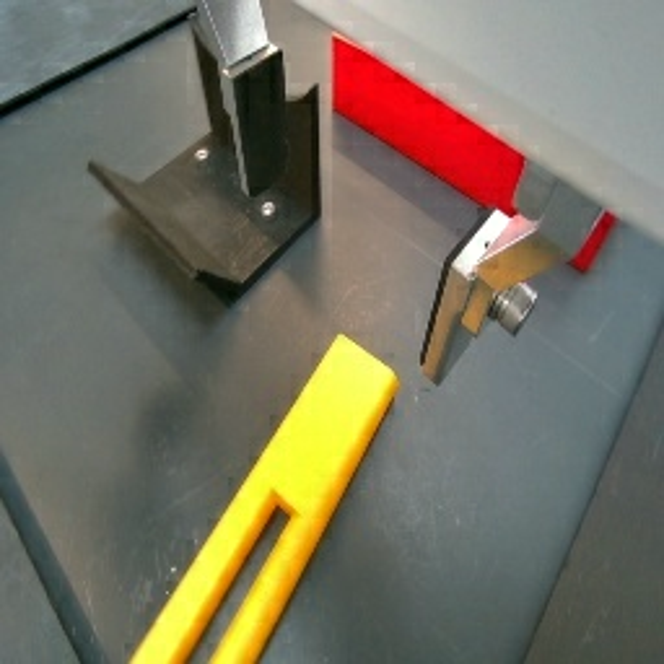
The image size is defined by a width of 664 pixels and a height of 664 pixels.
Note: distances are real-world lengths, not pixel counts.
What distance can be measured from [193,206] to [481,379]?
0.21m

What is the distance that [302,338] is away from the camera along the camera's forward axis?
0.25m

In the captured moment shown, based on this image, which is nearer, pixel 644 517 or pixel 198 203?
pixel 644 517

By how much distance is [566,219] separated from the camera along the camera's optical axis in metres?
0.09

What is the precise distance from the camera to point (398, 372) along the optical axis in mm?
234

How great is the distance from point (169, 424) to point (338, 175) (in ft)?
0.62

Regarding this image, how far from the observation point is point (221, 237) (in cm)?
27.9

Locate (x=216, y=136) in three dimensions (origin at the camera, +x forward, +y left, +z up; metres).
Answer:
(0.333, 0.089, 0.121)

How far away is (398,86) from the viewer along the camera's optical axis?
0.994 feet

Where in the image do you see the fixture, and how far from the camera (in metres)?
[224, 208], 0.292 metres

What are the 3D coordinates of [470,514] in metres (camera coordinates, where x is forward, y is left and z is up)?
(0.196, -0.071, -0.067)

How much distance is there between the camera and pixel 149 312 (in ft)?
0.85

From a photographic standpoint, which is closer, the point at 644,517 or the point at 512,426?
the point at 644,517

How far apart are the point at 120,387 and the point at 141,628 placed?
0.10 meters

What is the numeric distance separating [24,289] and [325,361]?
0.691ft

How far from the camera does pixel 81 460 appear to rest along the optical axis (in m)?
0.21

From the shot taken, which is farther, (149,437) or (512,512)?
(149,437)

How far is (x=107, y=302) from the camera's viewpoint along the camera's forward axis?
26.3cm
